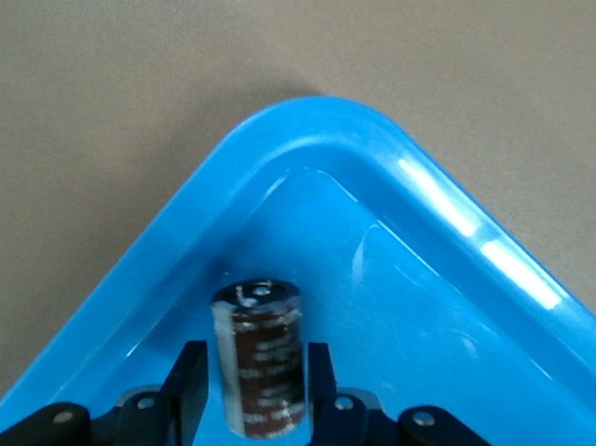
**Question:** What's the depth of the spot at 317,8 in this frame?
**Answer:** 148 millimeters

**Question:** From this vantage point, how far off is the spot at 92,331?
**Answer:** 135 millimeters

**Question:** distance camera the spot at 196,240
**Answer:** 131 millimeters

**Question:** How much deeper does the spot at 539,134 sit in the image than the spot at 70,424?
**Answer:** 56 millimeters

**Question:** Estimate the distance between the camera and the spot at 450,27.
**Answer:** 151 millimeters

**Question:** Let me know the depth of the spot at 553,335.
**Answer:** 143 millimeters

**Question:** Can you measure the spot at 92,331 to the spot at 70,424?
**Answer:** 34 millimeters

